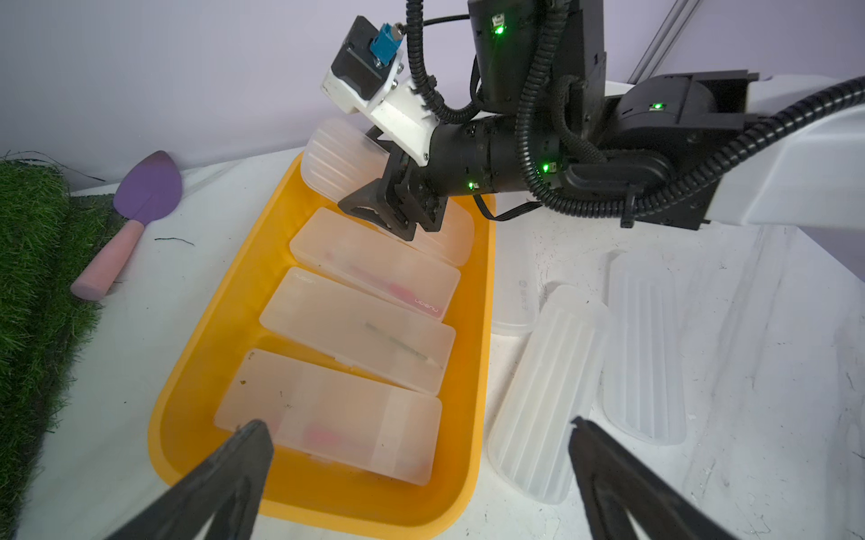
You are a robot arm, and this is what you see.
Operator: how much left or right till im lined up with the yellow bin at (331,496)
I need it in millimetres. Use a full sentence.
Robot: I need to move sideways to line up with the yellow bin, and the move is 70 millimetres left.
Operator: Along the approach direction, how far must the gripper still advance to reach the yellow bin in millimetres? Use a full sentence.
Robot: The fingertips would draw level with the yellow bin after a forward move of 68 millimetres.
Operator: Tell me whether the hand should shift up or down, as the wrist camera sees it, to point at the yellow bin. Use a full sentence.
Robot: In my own camera frame, to point at the yellow bin I have to go down.
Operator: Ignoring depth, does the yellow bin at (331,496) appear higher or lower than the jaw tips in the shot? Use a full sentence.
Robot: In the shot, the yellow bin at (331,496) appears lower than the jaw tips.
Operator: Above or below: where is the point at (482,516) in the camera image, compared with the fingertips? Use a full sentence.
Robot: The point at (482,516) appears below the fingertips in the camera image.
